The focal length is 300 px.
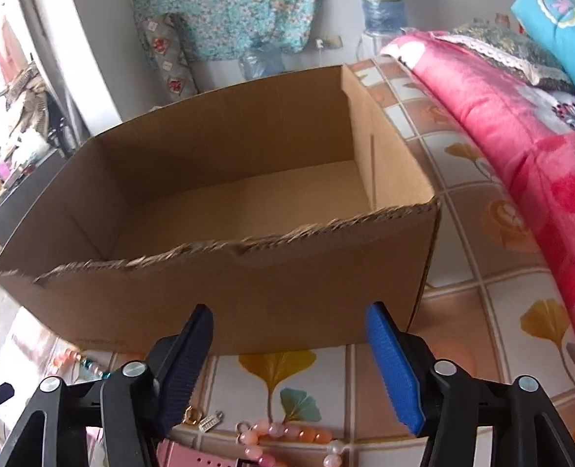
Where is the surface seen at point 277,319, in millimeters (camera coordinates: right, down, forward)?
(-5, 44, 148)

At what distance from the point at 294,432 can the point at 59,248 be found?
10.14 inches

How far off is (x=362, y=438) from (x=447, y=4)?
2182mm

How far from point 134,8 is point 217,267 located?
2.26 meters

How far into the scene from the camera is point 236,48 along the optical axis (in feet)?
5.51

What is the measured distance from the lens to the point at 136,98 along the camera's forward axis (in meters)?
1.58

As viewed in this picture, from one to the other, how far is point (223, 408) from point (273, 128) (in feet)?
0.83

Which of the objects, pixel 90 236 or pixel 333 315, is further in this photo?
pixel 90 236

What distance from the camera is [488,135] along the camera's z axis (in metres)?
0.28

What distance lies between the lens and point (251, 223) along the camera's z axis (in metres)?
0.28

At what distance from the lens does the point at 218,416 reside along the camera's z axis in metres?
0.16

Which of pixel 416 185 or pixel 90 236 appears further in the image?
pixel 90 236

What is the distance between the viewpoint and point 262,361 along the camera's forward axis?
18.4cm

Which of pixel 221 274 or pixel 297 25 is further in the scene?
pixel 297 25

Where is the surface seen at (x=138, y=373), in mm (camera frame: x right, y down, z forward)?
(-40, 37, 67)

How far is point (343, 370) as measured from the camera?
6.62 inches

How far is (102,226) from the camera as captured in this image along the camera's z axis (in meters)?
0.29

